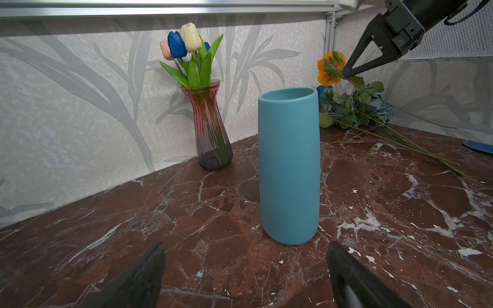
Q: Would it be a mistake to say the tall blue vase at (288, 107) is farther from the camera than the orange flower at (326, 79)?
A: yes
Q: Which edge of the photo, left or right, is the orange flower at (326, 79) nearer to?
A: right
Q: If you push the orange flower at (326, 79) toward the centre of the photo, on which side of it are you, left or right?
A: right
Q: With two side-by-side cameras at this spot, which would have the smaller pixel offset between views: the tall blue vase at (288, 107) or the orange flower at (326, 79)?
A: the orange flower
